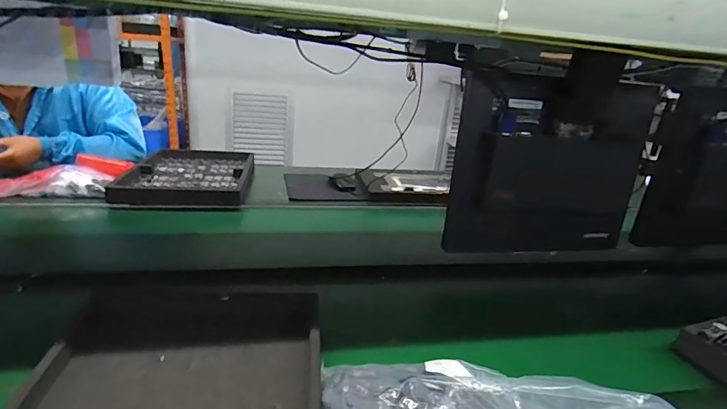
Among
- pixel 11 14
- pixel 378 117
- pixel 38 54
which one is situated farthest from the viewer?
pixel 378 117

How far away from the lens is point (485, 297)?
84.0 centimetres

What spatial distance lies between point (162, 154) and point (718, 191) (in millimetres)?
1369

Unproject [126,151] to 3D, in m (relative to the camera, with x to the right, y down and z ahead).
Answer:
(-0.716, -0.161, 1.282)

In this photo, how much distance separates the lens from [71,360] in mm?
486

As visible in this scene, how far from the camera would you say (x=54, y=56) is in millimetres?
861

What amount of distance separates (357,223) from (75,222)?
26.08 inches

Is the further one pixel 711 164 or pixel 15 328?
pixel 15 328

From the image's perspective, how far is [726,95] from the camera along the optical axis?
0.743 meters

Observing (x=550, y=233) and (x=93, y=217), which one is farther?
(x=93, y=217)

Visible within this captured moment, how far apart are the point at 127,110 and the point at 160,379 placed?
43.53 inches

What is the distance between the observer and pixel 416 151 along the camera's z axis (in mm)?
1665

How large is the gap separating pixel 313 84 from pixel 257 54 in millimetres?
397

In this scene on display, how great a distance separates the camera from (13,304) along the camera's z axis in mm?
859

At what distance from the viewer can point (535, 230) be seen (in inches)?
31.58

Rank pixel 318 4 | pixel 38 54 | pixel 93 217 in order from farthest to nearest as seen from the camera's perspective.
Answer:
pixel 93 217
pixel 38 54
pixel 318 4

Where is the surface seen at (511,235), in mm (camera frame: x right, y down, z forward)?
(279, 58, 797)

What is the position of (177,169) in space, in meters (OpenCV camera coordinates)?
(-0.528, -0.100, 1.205)

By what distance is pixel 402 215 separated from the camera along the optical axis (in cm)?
114.7

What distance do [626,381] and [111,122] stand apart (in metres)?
1.392

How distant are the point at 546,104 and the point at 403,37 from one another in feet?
1.191

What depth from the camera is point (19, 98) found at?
3.952 feet

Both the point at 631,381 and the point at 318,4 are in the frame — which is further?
the point at 631,381
